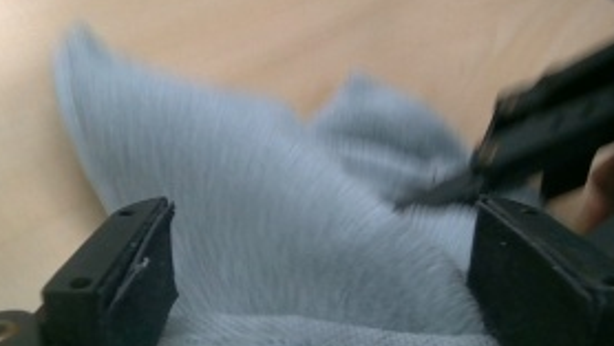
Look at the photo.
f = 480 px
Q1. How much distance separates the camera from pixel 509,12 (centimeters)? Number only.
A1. 34.9

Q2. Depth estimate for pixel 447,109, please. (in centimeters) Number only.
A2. 25.3

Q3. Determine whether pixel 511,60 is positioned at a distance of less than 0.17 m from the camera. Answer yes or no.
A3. No

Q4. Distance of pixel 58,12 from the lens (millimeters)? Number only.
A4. 194

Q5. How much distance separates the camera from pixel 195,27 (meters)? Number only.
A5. 0.220

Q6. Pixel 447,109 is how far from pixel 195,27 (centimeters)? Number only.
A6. 13.1

